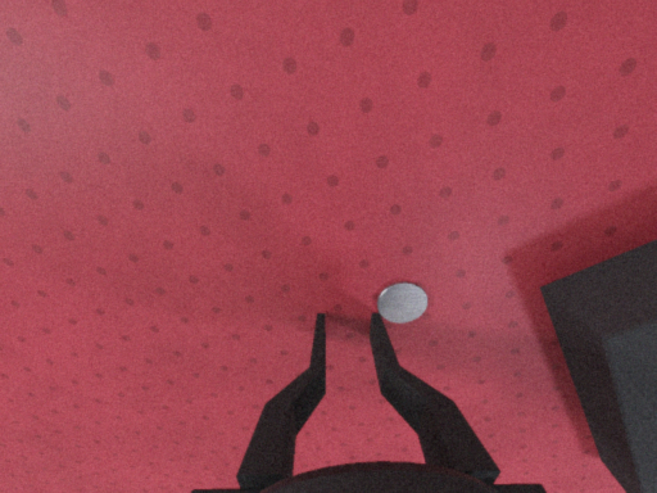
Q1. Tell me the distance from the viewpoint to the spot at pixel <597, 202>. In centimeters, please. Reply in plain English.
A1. The distance from the camera to the spot at pixel <597, 202> is 9.3 cm.

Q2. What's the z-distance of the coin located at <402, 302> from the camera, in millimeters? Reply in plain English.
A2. Seen from the camera, the coin located at <402, 302> lies at a depth of 114 mm.

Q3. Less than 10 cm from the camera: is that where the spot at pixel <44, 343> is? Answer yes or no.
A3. No.

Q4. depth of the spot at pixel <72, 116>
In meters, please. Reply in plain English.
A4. The depth of the spot at pixel <72, 116> is 0.086 m.

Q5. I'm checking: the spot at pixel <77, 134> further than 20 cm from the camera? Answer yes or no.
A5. No.

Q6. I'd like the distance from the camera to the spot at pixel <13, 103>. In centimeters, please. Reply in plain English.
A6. The distance from the camera to the spot at pixel <13, 103> is 8.5 cm.

